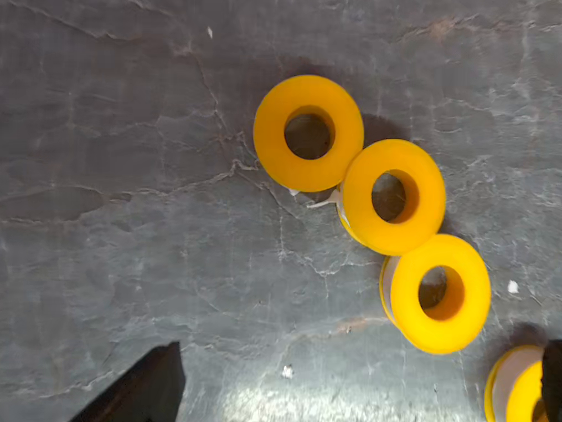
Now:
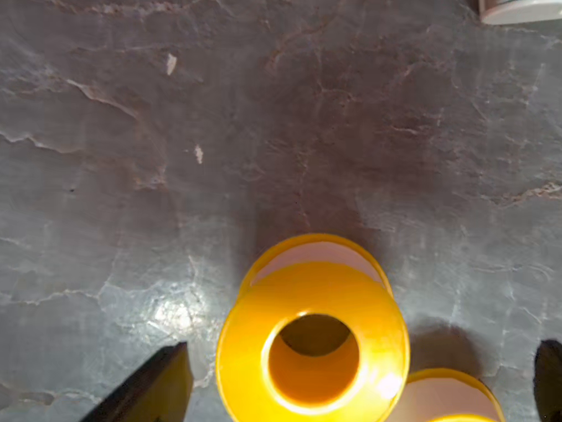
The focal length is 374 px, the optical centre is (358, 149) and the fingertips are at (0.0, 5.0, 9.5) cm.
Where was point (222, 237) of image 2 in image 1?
[230, 79]
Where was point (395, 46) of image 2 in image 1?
out of view
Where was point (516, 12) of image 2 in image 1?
out of view
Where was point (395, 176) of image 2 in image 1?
[327, 33]
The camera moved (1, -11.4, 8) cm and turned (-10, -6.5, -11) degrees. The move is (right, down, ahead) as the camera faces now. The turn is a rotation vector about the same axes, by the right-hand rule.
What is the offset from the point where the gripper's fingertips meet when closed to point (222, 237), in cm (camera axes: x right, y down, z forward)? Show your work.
Same point in image 1: (230, 79)
Lens distortion: small
With the camera's turn undone = (230, 79) rotated by (10, 6.5, 11) degrees = (292, -8)
Parallax in y = -8 - 237 = -245 px
Pixels from centre = -8 - 149 = -157 px
Depth = (focal length * move down - pixels from centre * move ahead) / parallax = (374 * (-11.4) - (-157) * 8) / (-245) = (-4263.6 - (-1256)) / (-245) = -3007.6 / (-245) = 12.3 cm
Right of the camera ≈ -4.4 cm
Down from the camera ≈ 2.7 cm
Offset = (right, down, depth) - fingertips = (-4.4, 2.7, 12.3) - (0.0, 5.0, 9.5) = (-4.4, -2.3, 2.8) cm
Is that point where the fingertips would close? no
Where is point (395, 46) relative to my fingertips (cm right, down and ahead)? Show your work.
Same point in image 1: out of view, so can't triangulate
Depth by eye ≈ 13.0 cm
Right of the camera ≈ 1.3 cm
Down from the camera ≈ -3.4 cm
Offset = (right, down, depth) - fingertips = (1.3, -3.4, 13.0) - (0.0, 5.0, 9.5) = (1.3, -8.4, 3.5) cm
Is that point where the fingertips would close? no
